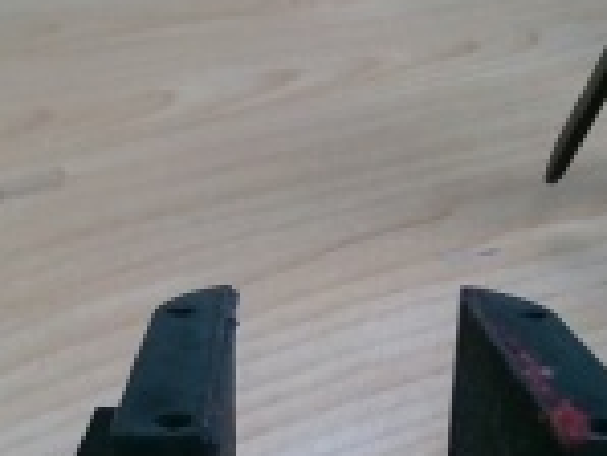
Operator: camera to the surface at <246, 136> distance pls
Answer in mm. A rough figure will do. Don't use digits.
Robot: Two hundred eighty-seven millimetres
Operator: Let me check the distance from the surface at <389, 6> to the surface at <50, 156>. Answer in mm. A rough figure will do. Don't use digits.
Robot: One hundred eighty-three millimetres
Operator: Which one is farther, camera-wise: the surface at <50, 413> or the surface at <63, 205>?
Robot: The surface at <63, 205>
